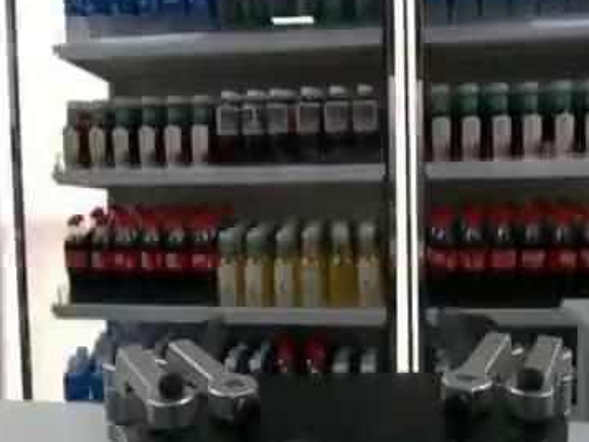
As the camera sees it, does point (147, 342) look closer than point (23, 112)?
Yes

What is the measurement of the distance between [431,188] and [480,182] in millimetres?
142

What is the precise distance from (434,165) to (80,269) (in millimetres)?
971

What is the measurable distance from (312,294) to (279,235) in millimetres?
173

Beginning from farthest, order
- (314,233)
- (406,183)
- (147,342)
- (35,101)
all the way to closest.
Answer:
(35,101) → (147,342) → (314,233) → (406,183)

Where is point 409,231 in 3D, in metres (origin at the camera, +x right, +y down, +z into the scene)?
(0.258, 0.024, 1.210)

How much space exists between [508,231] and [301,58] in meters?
0.705

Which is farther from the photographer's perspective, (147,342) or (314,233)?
(147,342)

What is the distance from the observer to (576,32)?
126.8 centimetres

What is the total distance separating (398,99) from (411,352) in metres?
0.574

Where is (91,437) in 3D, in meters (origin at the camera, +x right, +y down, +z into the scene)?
(-0.213, 0.228, 0.585)

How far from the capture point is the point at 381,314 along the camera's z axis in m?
1.337

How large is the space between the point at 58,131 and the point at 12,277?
2.012 ft

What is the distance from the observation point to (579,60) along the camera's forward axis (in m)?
1.426

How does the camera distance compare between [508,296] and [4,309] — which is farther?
[4,309]

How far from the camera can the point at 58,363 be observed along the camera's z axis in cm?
218.2

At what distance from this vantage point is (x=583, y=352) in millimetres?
1101

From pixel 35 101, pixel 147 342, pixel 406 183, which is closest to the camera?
pixel 406 183

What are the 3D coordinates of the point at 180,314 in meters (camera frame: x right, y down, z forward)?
(-0.291, 0.238, 1.422)

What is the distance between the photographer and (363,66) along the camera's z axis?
1506mm

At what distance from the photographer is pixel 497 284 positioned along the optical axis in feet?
4.359

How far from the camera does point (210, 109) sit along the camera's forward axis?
1.458 metres

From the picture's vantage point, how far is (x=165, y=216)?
153.4 cm
